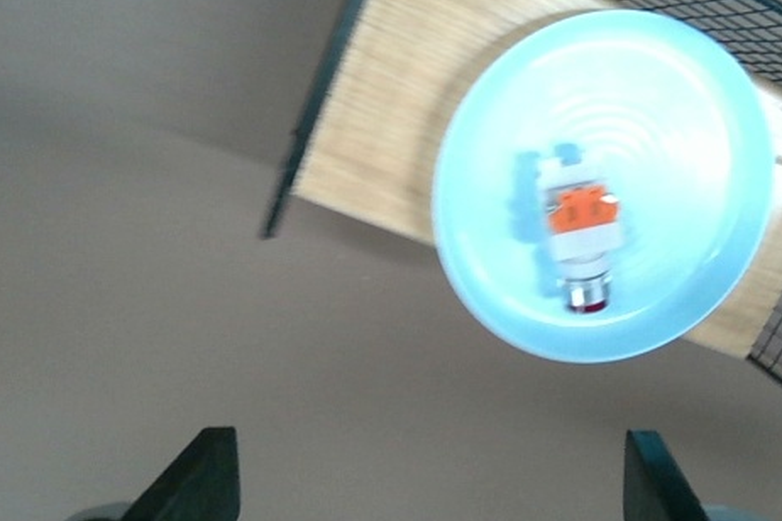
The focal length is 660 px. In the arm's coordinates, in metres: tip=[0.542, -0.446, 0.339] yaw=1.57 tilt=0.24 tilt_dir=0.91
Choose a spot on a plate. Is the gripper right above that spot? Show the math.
Plate: pixel (630, 93)
Spot straight below the gripper: (369, 197)
Gap right in the picture ≈ 0.130 m
Gap up in the picture ≈ 0.080 m
Picture right, in the arm's axes = (cos(yaw), sin(yaw)) = (cos(1.57), sin(1.57)) = (0.001, 1.000)
Picture up, in the arm's axes = (-sin(yaw), cos(yaw)) = (-1.000, 0.001)
Move = gap right · picture right + gap up · picture up = 0.130 · (0.001, 1.000) + 0.080 · (-1.000, 0.001) = (-0.080, 0.130) m
New position = tip + move = (0.542, -0.446) + (-0.080, 0.130) = (0.462, -0.316) m
Distance to move = √((-0.080)² + 0.130²) = 0.153 m
Lined up (within 0.02 m)? 0.153 ≥ 0.02, so no
